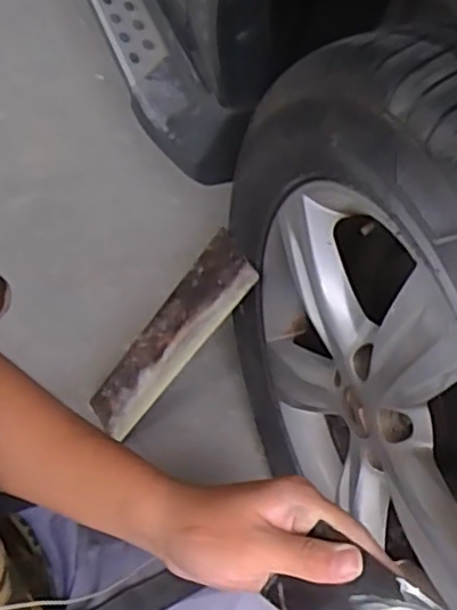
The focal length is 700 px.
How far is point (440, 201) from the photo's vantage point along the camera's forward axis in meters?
0.458

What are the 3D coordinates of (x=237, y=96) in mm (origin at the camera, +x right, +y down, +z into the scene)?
(10, -244, 852)

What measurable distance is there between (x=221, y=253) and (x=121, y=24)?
43.8 cm

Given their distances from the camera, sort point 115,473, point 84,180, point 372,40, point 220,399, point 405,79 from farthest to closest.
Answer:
point 84,180
point 220,399
point 372,40
point 405,79
point 115,473

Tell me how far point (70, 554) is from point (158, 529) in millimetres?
252

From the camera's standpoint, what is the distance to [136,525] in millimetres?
401

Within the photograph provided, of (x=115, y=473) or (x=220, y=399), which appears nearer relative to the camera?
(x=115, y=473)

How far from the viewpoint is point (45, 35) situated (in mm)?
1549

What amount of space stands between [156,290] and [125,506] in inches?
30.85

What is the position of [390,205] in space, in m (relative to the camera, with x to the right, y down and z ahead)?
(0.119, -0.071, 0.522)

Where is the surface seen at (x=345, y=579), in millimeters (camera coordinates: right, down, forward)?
(61, 144, 352)

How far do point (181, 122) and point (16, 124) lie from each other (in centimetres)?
59.4

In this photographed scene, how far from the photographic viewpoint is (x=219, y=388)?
105.1 cm

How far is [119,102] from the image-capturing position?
4.688 feet

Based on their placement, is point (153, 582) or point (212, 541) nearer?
point (212, 541)

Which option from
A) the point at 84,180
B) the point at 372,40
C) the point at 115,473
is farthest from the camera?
the point at 84,180

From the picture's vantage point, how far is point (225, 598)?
67.8 centimetres

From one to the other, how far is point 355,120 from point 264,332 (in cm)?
39.5

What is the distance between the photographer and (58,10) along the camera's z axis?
1.592m

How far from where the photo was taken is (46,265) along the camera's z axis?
4.006ft

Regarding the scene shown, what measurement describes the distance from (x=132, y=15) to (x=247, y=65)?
36.9 centimetres

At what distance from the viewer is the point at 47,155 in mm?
1361
